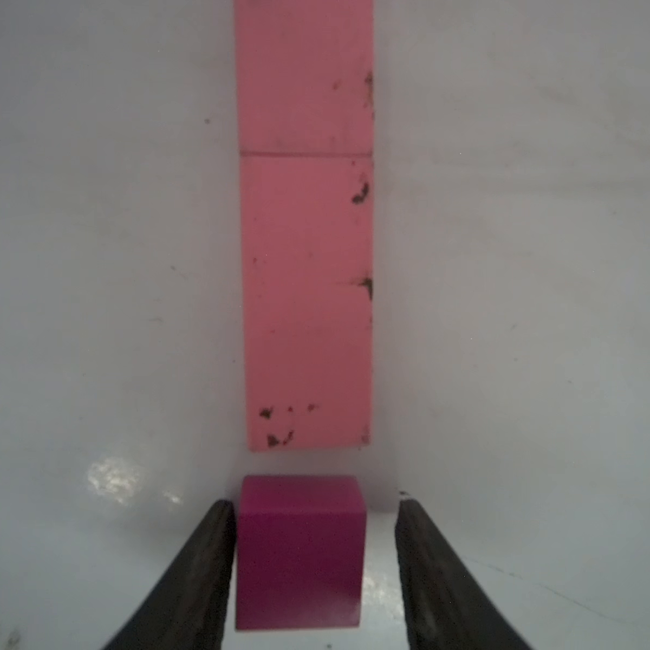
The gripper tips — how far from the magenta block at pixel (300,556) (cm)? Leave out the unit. 1.2
